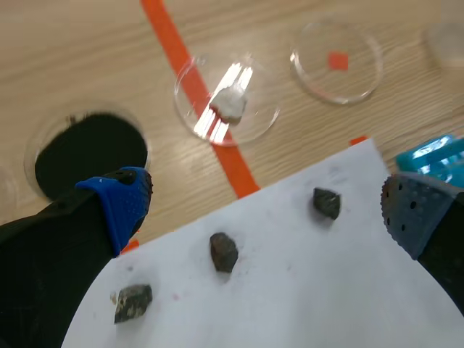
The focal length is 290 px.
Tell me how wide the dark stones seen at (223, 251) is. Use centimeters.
1.9 cm.
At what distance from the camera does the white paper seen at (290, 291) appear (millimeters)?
215 mm.
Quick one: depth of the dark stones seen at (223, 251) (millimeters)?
197 mm.
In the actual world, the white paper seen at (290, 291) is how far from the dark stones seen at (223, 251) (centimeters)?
6.3 cm.
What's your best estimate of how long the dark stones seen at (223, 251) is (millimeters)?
29 mm.
